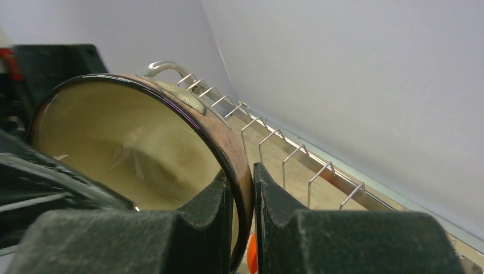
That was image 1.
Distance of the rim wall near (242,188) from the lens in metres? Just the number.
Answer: 0.109
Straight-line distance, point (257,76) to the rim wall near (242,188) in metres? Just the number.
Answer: 0.636
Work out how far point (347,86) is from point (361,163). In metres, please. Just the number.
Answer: 0.218
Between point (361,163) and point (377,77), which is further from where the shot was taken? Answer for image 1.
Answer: point (361,163)
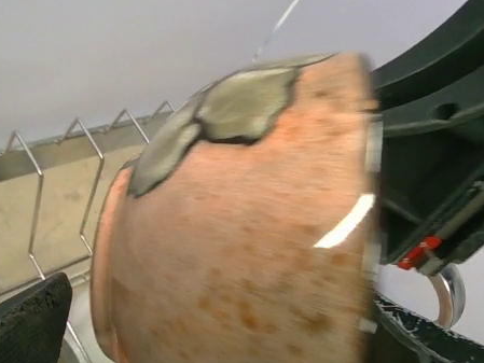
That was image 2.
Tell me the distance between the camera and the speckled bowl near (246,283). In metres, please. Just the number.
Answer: 0.081
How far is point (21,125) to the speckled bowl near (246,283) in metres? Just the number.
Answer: 0.628
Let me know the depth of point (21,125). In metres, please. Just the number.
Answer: 0.623
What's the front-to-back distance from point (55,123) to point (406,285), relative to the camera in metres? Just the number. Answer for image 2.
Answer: 0.161
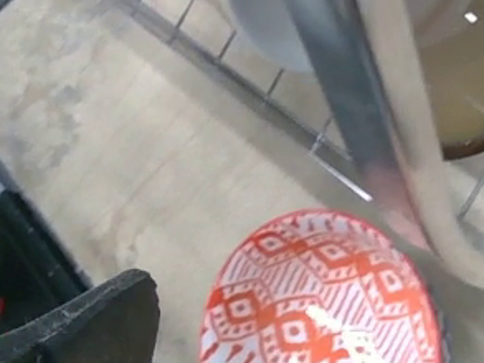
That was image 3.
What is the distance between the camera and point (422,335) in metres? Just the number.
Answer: 0.297
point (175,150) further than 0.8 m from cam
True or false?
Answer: false
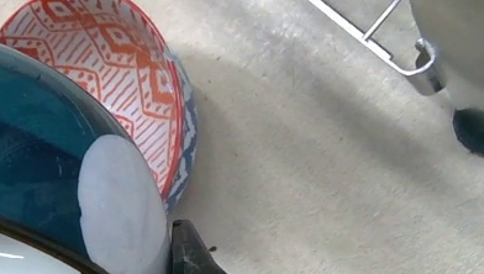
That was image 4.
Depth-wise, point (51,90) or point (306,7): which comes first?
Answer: point (51,90)
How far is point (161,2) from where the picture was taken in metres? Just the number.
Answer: 0.262
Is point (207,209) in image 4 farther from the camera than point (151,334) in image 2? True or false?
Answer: true
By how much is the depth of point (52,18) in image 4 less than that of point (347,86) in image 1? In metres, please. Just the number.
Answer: 0.251
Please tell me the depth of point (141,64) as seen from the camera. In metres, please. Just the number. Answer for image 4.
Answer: 0.242
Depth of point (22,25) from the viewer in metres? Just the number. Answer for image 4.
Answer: 0.227
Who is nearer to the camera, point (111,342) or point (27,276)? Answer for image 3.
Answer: point (111,342)
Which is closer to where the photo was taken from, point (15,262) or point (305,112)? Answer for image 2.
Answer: point (305,112)
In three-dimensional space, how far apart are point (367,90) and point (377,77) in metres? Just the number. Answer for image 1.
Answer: 0.039
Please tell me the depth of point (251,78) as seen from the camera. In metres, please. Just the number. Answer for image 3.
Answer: 0.403
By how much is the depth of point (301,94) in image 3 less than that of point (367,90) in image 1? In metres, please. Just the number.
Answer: 0.074
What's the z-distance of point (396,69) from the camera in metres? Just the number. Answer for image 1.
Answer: 0.382
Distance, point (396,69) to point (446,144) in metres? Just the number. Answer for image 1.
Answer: 0.150
